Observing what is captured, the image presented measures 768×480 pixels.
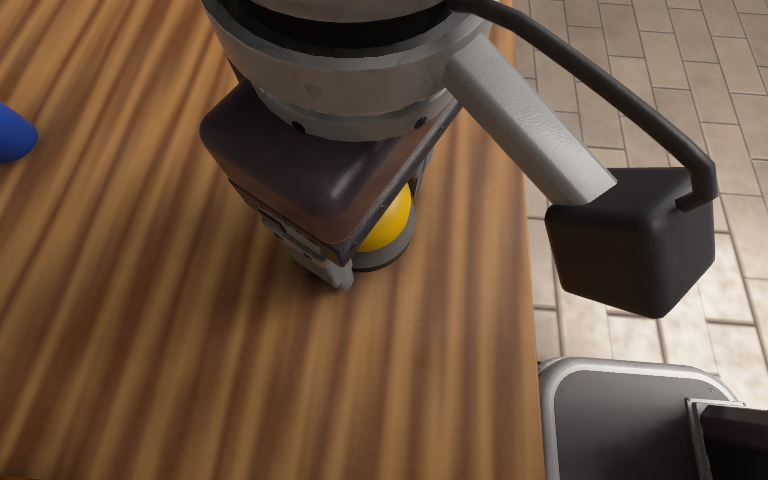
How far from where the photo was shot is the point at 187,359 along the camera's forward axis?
202 mm

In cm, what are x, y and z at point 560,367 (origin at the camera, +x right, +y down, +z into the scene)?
(39.5, 28.5, 79.2)

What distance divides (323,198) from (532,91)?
0.053 metres

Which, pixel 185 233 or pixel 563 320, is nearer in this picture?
pixel 185 233

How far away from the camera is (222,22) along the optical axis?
7.1 centimetres

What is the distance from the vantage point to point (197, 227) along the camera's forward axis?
0.754ft

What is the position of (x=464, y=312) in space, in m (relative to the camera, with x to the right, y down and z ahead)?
(0.049, 0.044, 0.214)

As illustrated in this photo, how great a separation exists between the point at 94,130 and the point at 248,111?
0.235m

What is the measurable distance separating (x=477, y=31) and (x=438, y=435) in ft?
0.624

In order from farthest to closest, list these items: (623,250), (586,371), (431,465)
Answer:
(586,371)
(431,465)
(623,250)

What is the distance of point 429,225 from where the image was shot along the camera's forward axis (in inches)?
9.18

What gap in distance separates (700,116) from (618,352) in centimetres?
98.9

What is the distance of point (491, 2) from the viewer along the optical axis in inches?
2.50

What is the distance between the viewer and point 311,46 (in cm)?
7.5

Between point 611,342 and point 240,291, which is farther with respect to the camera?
point 611,342

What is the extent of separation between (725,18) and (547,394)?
6.078ft

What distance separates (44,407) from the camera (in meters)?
0.193

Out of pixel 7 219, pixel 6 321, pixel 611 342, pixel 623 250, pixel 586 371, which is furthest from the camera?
pixel 611 342

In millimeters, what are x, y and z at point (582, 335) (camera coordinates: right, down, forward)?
(590, 284, 1052)

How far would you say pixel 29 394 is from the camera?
195mm

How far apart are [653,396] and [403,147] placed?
95.2 cm

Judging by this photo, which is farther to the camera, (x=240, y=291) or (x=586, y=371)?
(x=586, y=371)

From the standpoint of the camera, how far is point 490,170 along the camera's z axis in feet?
0.814
